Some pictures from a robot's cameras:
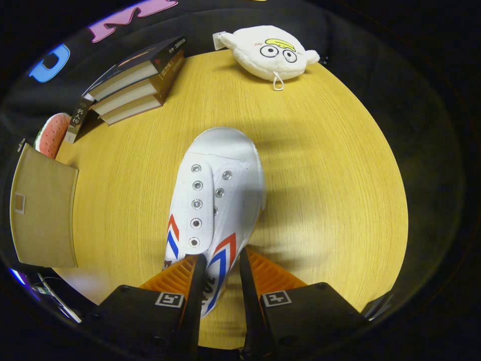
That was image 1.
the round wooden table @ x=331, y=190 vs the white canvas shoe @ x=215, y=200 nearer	The white canvas shoe.
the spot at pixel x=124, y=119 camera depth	28.1 cm.
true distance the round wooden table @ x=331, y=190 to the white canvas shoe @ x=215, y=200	13.0 cm.
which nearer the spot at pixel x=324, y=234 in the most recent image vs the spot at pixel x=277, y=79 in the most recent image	The spot at pixel x=324, y=234 in the most recent image.
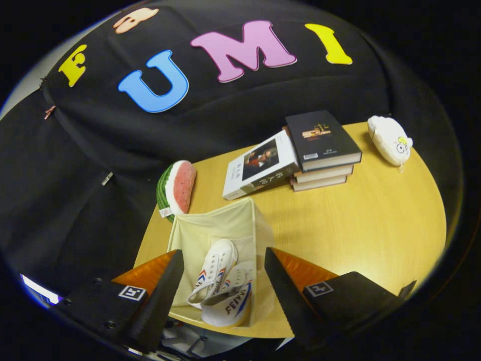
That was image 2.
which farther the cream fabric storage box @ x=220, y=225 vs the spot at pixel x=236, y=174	The spot at pixel x=236, y=174.
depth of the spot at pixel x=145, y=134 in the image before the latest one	24.7 cm.
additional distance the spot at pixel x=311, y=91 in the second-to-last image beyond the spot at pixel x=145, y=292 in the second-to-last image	17.3 cm.
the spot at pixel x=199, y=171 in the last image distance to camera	82.9 cm.
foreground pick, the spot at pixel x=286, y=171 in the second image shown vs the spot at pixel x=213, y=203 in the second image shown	The spot at pixel x=286, y=171 in the second image shown.
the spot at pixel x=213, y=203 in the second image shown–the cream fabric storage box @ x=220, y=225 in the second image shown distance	24.3 cm.
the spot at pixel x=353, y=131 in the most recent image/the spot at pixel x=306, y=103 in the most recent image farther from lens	The spot at pixel x=306, y=103 in the most recent image.
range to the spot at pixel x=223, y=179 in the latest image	69.1 cm.
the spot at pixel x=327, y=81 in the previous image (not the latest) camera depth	23.9 cm.
